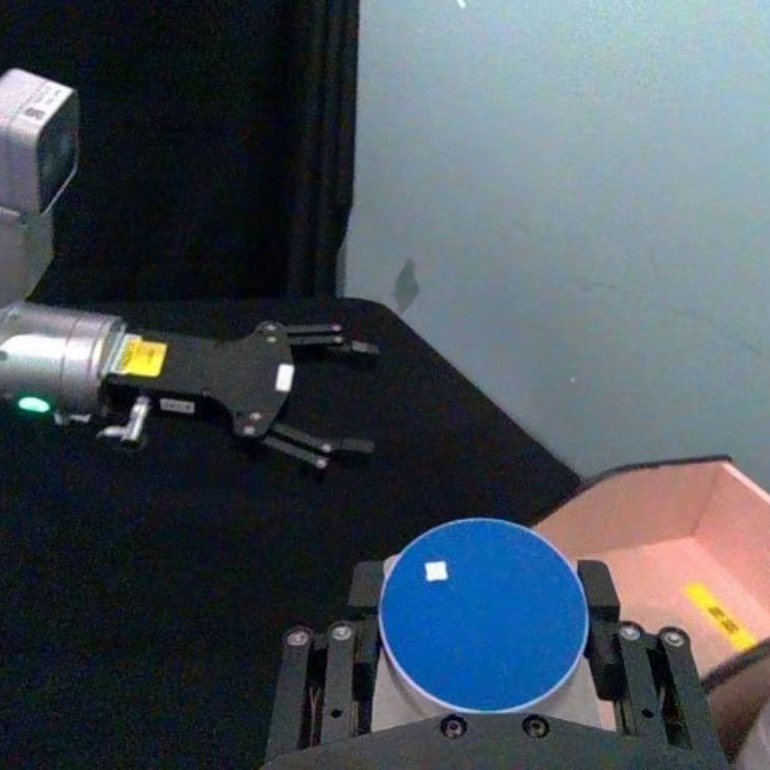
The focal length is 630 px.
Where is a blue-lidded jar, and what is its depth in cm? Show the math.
Position in the image: (485, 611)
Edges: (379, 616), (587, 616)
Span in the image = 587 - 379 = 208 px
True span ≈ 4.5 cm
Depth = focal length × true span / span in the image = 630 × 4.5 / 208 = 13.6 cm
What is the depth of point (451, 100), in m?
0.698
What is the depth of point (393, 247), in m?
0.868
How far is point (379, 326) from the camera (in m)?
0.826
